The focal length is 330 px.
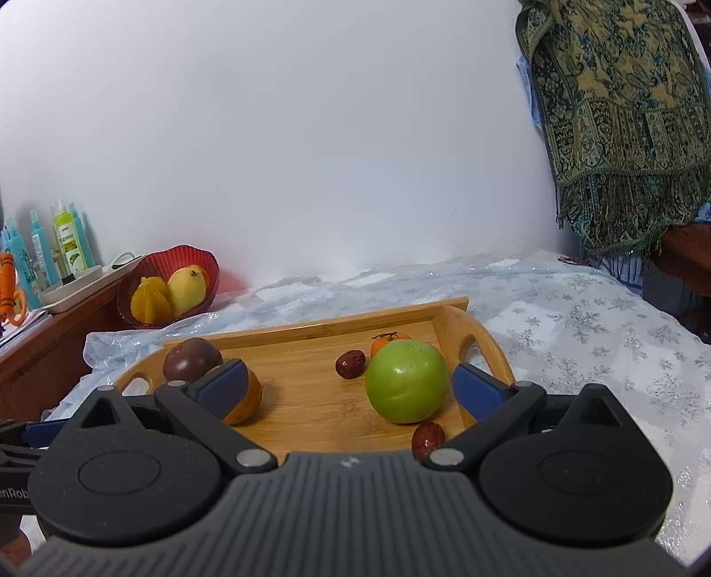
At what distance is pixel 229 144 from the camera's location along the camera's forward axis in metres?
0.614

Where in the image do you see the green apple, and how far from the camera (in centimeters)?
[406, 381], 20.3 centimeters

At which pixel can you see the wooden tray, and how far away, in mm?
[307, 331], 366 mm

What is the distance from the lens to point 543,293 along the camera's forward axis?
0.379 meters

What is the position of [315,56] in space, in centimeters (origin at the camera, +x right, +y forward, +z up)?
(-7.3, 54.1, 45.3)

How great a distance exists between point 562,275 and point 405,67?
18.75 inches

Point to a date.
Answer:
[427, 435]

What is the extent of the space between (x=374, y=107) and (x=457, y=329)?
0.481 m

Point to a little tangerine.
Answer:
[386, 344]

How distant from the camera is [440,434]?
18.6 cm

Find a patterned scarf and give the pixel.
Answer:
(621, 111)

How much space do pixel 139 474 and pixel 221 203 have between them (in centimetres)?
69.7

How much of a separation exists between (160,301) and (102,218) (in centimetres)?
43.8

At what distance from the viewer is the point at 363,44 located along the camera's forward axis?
0.527 m

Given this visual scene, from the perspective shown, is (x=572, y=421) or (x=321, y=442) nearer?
(x=572, y=421)

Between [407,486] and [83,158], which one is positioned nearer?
[407,486]

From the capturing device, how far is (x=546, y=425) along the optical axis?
0.080 metres

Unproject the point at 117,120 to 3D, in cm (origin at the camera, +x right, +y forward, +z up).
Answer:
(-58.2, 58.9, 40.8)

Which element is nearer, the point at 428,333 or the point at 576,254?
the point at 428,333

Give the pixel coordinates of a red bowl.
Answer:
(178,262)

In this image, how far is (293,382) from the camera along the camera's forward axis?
29.7cm

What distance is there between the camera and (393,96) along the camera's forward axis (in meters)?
0.565

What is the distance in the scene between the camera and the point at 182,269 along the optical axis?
0.528 m
